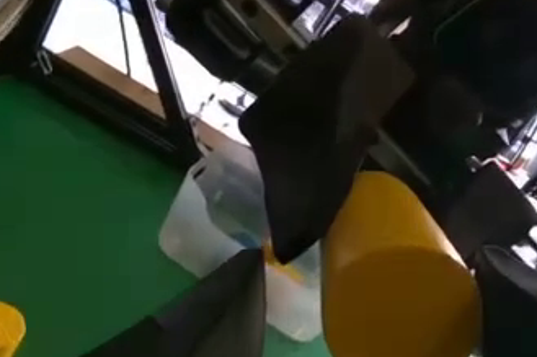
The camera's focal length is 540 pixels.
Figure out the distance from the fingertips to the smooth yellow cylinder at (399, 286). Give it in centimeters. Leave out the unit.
1.3

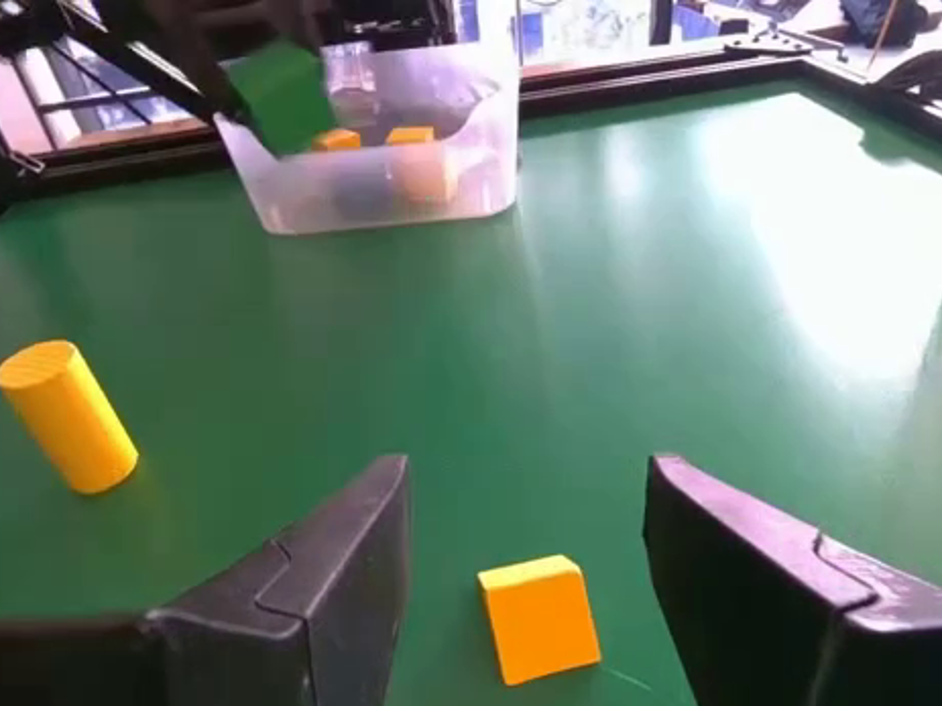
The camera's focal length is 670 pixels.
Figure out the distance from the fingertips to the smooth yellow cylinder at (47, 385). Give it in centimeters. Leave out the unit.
21.5

